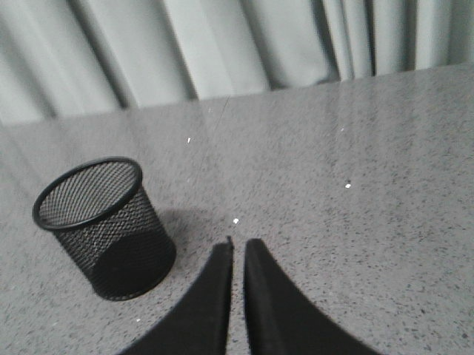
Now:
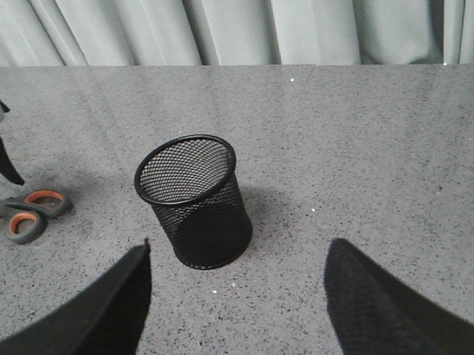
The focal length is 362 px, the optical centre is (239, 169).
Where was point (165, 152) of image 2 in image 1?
[69, 181]
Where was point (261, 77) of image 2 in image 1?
[180, 111]
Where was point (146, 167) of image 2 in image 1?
[47, 198]
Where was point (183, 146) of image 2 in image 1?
[89, 171]
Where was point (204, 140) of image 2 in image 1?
[111, 163]
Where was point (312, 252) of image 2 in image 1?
[237, 260]
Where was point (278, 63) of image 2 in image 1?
[196, 98]
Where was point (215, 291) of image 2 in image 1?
[138, 320]
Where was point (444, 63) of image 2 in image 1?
[341, 80]
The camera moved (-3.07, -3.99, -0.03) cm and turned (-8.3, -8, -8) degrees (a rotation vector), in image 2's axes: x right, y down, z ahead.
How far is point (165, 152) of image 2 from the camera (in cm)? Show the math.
Match in image 1: (69, 181)
Lens distortion: small
With the camera's turn undone = (69, 181) rotated by (8.3, 8, 8) degrees = (129, 110)
Parallax in y = 110 - 152 = -42 px
Pixels from centre = 110 - 169 = -59 px
Depth = (focal length * move down - pixels from centre * move ahead) / parallax = (362 * (-3.99) - (-59) * (-0.03)) / (-42) = (-1444.38 - 1.77) / (-42) = -1446.15 / (-42) = 34.4 cm
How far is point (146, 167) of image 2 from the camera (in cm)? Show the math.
Match in image 1: (47, 198)
Lens distortion: small
With the camera's turn undone = (47, 198) rotated by (8.3, 8, 8) degrees = (109, 123)
Parallax in y = 123 - 167 = -44 px
Pixels from centre = 123 - 169 = -46 px
Depth = (focal length * move down - pixels from centre * move ahead) / parallax = (362 * (-3.99) - (-46) * (-0.03)) / (-44) = (-1444.38 - 1.38) / (-44) = -1445.76 / (-44) = 32.9 cm
